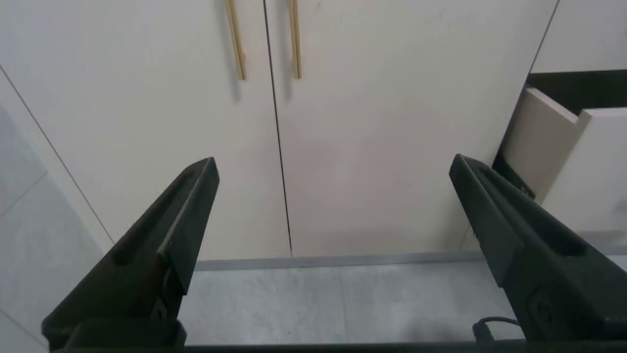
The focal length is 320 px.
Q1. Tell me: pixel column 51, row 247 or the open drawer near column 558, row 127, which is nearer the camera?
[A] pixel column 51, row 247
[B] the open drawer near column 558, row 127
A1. B

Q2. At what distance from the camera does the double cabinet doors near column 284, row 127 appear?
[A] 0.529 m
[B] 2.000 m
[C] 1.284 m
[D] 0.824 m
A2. A

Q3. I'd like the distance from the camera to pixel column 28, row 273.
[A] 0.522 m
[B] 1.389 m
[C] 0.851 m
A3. A

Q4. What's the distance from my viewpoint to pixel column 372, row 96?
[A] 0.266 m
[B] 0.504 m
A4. B

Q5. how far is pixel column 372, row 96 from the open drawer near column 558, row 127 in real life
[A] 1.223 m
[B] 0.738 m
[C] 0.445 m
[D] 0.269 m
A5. D

